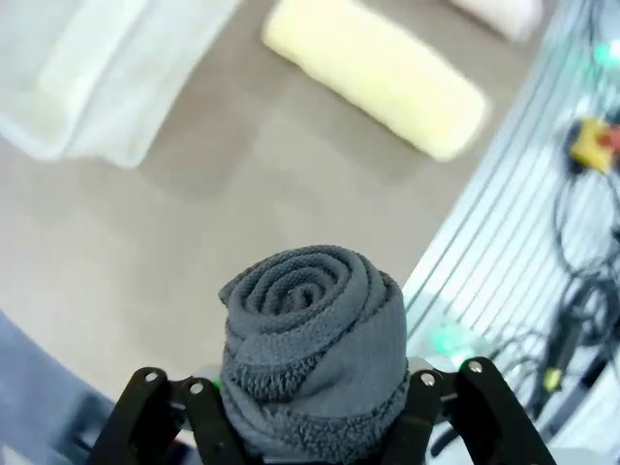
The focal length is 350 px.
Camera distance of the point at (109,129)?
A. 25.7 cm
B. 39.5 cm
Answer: A.
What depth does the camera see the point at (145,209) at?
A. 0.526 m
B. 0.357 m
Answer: B.
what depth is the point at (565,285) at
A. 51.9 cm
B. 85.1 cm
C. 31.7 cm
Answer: A.
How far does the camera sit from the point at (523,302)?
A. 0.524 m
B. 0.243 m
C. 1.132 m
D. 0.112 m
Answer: A.
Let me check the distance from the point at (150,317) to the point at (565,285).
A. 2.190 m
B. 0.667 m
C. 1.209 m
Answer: B.
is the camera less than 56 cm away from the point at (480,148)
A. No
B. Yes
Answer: B.
